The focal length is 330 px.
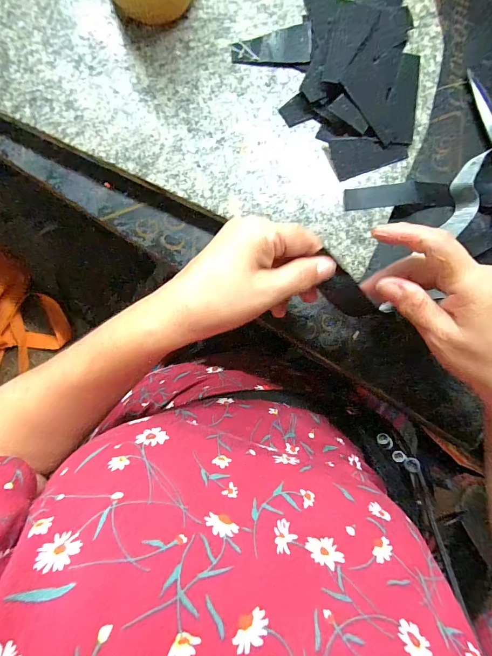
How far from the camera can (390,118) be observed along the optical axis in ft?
0.919

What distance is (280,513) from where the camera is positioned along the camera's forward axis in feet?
0.673

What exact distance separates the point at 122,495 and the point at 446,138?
395 millimetres

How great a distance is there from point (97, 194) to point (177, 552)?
276mm

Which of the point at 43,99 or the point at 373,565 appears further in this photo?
the point at 43,99

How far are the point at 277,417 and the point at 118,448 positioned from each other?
0.475 feet

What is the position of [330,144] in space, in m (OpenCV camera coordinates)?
(0.072, -0.156, 0.283)

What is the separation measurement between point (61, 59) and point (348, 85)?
229mm

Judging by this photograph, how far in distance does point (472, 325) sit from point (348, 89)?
0.206 metres

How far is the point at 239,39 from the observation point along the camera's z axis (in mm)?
275

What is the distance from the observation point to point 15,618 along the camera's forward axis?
0.423 feet

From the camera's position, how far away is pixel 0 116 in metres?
0.266

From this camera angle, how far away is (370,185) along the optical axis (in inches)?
11.39

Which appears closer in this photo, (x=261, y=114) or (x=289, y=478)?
(x=289, y=478)

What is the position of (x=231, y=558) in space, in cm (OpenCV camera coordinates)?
(-0.7, 11.7, 16.8)

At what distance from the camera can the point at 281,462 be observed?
9.28 inches

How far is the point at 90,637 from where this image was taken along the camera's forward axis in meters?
0.125

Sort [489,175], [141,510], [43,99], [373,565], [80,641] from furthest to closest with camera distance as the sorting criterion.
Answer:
[489,175] > [43,99] > [373,565] > [141,510] > [80,641]

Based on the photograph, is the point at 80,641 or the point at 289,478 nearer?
the point at 80,641

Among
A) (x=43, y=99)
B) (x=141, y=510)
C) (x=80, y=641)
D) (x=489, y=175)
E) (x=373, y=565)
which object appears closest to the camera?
(x=80, y=641)

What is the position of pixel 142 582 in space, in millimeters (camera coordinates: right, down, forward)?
(-45, 110, 144)

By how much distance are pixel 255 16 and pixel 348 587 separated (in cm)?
41.4

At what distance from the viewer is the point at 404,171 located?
291mm
